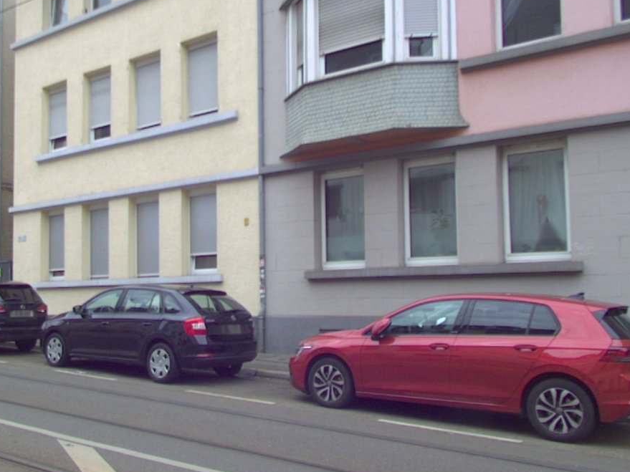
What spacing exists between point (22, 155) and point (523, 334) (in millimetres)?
15151

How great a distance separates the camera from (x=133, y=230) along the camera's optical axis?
54.0ft

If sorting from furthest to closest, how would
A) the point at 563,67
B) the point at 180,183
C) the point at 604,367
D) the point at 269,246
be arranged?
the point at 180,183
the point at 269,246
the point at 563,67
the point at 604,367

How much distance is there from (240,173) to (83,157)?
201 inches

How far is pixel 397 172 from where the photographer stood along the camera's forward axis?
507 inches

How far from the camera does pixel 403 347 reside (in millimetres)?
8444

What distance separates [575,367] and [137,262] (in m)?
11.2

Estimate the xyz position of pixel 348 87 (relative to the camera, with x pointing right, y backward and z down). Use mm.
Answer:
(552, -12764, -2528)

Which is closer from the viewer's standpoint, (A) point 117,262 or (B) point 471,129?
(B) point 471,129

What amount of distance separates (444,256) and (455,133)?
1986mm

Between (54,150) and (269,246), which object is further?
(54,150)

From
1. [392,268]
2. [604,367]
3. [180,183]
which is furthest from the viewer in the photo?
[180,183]

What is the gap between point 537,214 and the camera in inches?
482

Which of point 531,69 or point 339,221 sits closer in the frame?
point 531,69

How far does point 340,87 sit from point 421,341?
5.88 m

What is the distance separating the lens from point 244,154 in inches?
576

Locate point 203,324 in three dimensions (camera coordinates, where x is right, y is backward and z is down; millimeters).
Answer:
(-1635, -10287, 1248)

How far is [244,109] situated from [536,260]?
6403 millimetres

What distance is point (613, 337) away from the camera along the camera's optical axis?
7461 millimetres

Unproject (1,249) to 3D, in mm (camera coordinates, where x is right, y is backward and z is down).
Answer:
(-10014, -21663, 424)

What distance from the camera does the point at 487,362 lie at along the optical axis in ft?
26.1

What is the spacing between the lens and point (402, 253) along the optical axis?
12.8 metres

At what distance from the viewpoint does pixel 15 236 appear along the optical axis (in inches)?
872
